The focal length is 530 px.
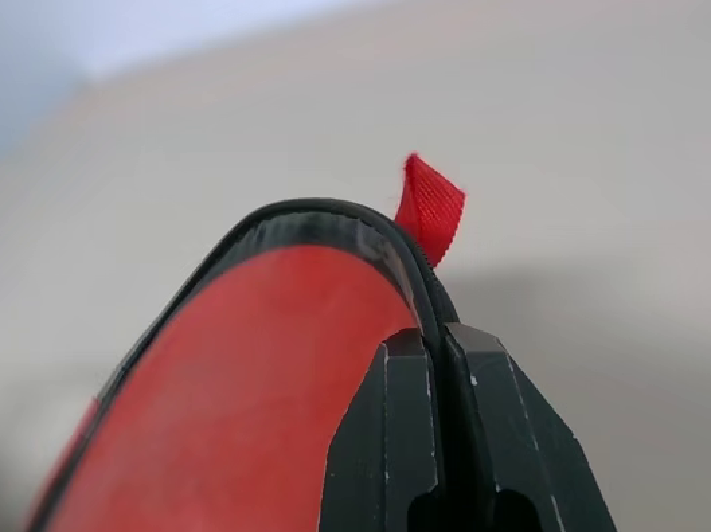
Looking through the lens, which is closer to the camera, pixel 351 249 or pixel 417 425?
pixel 417 425

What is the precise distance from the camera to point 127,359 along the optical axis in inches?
8.12

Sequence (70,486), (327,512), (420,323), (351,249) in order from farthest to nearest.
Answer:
(70,486)
(351,249)
(420,323)
(327,512)

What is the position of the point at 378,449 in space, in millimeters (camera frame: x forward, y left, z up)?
(66, -3, -23)

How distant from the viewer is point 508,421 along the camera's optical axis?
67 millimetres

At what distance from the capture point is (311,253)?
145 millimetres

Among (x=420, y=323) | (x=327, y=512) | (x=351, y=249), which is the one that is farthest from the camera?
(x=351, y=249)

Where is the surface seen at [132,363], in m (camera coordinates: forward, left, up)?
(0.199, 0.083, -0.037)

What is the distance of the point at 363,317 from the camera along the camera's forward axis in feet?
0.393

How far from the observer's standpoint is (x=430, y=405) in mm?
72

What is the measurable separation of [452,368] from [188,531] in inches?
3.42

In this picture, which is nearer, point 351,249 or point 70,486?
point 351,249

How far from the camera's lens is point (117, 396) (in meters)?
0.194

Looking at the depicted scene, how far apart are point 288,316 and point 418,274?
46 millimetres

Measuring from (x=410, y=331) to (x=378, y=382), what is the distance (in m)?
0.018

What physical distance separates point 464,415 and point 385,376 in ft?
0.041

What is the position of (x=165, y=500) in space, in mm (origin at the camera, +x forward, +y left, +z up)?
(137, 49, -61)

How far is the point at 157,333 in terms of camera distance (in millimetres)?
192

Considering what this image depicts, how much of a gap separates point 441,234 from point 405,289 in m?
0.031

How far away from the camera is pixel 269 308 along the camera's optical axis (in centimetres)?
14.6

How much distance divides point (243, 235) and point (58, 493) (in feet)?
0.390

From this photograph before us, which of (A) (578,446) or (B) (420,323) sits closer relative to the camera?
(A) (578,446)

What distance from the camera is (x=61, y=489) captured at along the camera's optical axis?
192 mm
